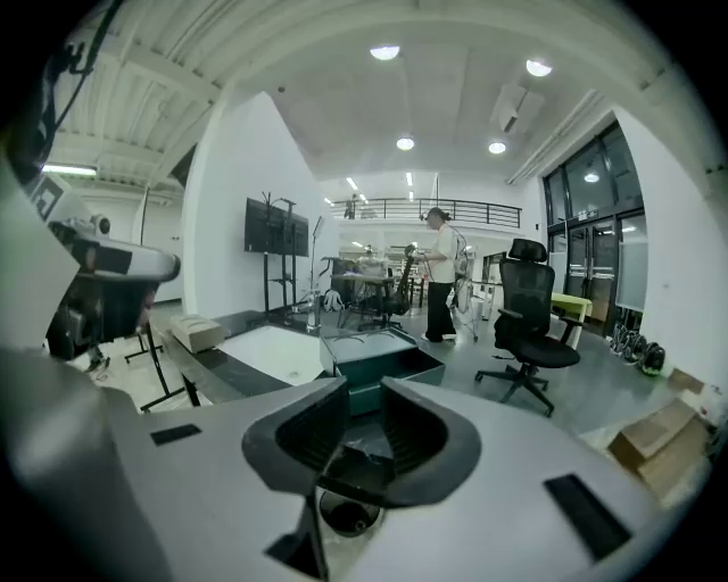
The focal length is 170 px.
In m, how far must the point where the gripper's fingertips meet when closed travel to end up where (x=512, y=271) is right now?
1.559

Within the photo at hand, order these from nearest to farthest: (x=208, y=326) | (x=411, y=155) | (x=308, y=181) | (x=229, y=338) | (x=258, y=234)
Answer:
(x=208, y=326), (x=229, y=338), (x=258, y=234), (x=308, y=181), (x=411, y=155)

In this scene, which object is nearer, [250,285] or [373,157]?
[250,285]

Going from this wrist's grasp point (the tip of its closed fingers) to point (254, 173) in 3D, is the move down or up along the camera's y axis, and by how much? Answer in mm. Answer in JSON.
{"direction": "up", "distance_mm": 1646}

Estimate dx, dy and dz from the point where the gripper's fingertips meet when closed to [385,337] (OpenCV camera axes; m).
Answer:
(0.072, 0.079, 0.407)

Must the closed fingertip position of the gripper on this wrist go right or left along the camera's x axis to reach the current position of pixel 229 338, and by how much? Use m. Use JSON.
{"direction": "left", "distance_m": 0.519}

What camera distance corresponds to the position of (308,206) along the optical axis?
300.6cm

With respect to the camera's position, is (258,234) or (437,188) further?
(437,188)

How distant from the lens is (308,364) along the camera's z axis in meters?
0.470

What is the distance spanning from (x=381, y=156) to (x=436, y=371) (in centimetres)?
710.9

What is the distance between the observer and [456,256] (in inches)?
69.13

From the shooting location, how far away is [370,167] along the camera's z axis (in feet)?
18.763

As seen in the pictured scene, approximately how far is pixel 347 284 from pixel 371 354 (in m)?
3.155

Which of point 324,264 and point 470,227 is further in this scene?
point 470,227

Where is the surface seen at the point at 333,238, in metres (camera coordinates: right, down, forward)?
(-0.770, -1.436, 4.215)

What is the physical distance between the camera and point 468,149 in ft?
13.591

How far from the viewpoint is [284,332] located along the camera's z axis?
0.687m

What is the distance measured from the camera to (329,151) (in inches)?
201.17

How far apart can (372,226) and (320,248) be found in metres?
3.078

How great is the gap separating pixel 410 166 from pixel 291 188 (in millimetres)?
5073

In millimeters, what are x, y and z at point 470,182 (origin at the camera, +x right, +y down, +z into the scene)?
(3930, -4140, 5059)

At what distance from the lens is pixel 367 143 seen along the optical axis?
4.743 metres

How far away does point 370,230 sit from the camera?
6.004 metres

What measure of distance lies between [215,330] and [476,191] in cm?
753.8

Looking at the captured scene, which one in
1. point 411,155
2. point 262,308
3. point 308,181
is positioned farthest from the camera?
point 411,155

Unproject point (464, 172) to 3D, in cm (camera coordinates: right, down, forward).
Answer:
(365.5, -444.0, 490.4)

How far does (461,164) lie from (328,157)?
4.880 m
